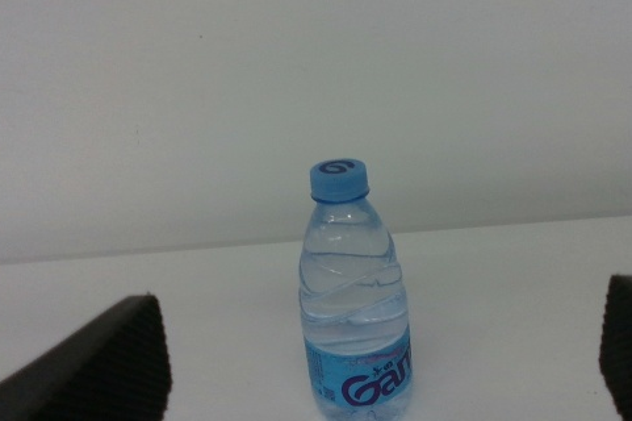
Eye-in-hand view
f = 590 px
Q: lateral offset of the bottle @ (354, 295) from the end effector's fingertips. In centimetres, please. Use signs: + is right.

-1.1

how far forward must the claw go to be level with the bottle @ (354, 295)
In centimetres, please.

17.9

